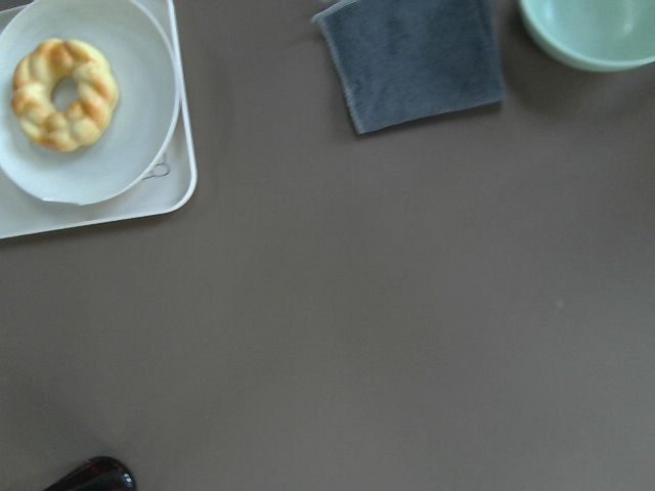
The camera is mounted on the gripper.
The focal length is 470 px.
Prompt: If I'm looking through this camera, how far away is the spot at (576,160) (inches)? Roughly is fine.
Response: 15

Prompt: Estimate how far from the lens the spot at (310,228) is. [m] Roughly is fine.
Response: 0.41

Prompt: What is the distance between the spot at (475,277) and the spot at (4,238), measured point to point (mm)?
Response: 451

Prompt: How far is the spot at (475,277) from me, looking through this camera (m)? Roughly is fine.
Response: 0.39

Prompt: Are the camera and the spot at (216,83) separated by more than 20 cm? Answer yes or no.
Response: Yes

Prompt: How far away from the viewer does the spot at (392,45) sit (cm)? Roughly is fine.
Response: 40

